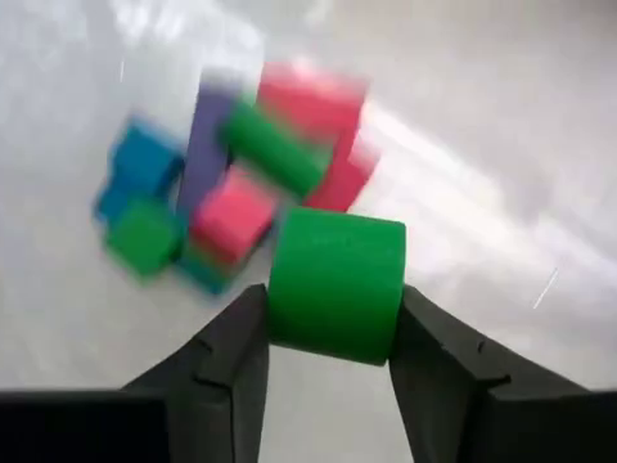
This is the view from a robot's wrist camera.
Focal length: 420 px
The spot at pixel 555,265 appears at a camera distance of 0.245 m.
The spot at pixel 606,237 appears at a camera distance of 0.246 m.
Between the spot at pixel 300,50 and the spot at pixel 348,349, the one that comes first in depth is the spot at pixel 348,349.
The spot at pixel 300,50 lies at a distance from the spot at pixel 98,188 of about 0.143 m.
